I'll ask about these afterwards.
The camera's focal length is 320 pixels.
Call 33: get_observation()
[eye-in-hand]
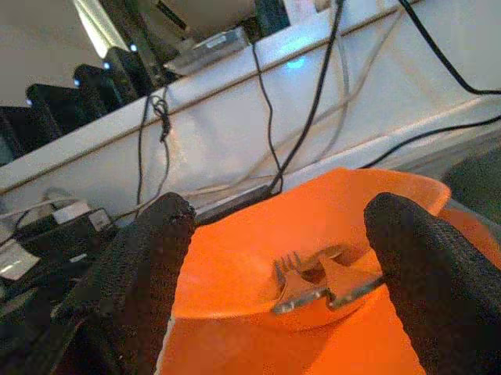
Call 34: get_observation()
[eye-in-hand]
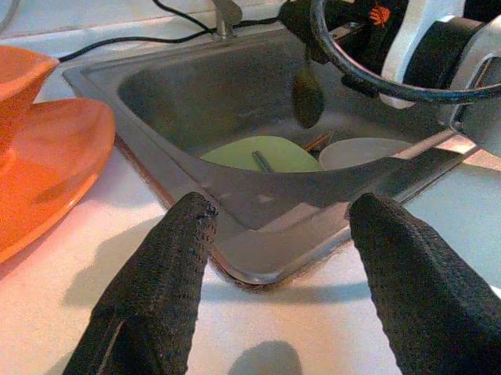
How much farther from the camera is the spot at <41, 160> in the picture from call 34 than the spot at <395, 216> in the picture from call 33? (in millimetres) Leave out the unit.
127
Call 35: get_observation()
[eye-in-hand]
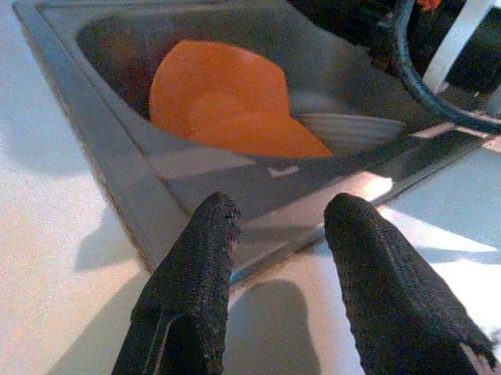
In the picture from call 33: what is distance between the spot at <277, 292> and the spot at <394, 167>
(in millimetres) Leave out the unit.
278
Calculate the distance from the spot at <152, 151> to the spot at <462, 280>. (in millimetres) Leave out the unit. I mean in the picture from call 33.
514
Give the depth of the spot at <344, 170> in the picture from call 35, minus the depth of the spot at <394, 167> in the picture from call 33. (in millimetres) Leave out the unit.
-289
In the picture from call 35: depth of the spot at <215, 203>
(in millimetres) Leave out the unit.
93
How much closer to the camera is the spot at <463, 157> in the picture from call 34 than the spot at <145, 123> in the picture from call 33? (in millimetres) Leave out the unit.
291
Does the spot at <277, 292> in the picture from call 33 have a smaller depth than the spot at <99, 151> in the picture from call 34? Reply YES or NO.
NO.
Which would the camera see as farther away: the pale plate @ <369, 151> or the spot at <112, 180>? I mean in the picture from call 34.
pale plate @ <369, 151>
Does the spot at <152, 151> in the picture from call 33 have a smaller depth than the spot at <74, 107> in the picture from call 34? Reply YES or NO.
NO.
